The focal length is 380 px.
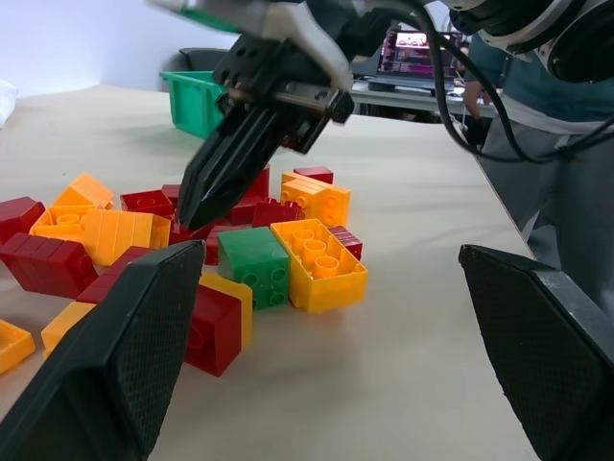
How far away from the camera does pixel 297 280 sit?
0.206 m

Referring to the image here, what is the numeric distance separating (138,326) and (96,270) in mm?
187

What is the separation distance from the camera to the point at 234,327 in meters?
0.170

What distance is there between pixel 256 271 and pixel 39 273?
0.117 meters

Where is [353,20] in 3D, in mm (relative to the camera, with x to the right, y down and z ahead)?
(23, -105, 186)

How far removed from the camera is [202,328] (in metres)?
0.156

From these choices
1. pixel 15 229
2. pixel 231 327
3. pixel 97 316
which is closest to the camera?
pixel 97 316

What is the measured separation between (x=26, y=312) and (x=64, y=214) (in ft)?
0.213

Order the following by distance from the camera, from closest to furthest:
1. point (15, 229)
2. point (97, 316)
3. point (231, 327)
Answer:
1. point (97, 316)
2. point (231, 327)
3. point (15, 229)

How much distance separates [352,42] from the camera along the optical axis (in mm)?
191

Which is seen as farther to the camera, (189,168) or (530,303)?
(189,168)

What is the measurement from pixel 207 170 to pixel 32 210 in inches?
5.28

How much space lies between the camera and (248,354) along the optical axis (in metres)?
0.187

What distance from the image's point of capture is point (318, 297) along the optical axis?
198 mm

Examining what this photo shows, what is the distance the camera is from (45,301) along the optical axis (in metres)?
0.209

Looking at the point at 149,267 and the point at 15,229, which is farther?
the point at 15,229

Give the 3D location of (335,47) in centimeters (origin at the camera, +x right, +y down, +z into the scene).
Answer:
(1.4, -9.0, 18.3)

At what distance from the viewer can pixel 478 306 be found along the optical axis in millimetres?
95

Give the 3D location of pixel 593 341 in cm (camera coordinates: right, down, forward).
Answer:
(4.6, 1.8, 5.9)

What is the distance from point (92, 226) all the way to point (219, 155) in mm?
90

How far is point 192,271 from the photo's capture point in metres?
0.093

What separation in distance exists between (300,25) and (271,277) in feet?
0.406

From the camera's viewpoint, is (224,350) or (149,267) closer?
(149,267)
